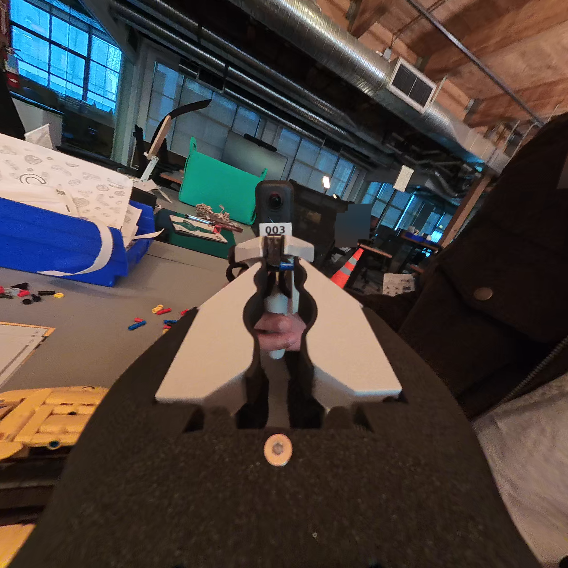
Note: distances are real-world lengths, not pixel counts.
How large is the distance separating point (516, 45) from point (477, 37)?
558mm

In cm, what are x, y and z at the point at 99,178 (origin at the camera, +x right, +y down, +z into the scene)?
(-34.6, -19.8, 44.8)

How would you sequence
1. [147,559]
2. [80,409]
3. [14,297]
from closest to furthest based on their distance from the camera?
[147,559], [80,409], [14,297]

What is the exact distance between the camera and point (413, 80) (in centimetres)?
305.5

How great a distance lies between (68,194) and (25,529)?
1.525 ft

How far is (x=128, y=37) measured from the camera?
4.80m

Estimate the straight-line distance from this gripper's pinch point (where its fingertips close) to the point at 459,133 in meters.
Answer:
5.01

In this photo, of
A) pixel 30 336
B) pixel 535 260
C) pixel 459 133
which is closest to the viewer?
pixel 535 260

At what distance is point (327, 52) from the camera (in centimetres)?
291.4

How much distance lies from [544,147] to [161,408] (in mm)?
352

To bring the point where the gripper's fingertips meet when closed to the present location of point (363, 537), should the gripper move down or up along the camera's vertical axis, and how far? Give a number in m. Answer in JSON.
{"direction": "down", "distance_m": 0.056}

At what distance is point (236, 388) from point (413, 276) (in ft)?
8.34

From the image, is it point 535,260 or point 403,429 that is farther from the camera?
point 535,260

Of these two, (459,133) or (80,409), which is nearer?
(80,409)

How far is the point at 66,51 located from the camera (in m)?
4.50

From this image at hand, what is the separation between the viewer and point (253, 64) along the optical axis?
4253mm

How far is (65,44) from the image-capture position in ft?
14.61

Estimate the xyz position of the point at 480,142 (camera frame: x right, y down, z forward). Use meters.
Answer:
(3.164, -2.282, 3.841)

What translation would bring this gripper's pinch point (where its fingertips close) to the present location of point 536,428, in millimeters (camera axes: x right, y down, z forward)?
(205, 132, 41)

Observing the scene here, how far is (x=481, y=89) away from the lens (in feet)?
11.55

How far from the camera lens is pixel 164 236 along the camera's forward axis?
0.69 meters

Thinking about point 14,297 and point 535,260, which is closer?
point 535,260

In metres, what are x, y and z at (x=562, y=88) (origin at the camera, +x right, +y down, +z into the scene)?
(3.402, -2.384, 2.908)

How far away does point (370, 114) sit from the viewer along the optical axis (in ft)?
15.22

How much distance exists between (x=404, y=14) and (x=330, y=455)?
4.70 metres

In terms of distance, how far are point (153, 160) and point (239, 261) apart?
1.43m

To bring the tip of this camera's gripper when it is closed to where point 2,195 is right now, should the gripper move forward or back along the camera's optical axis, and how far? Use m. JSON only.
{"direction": "forward", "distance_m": 0.187}
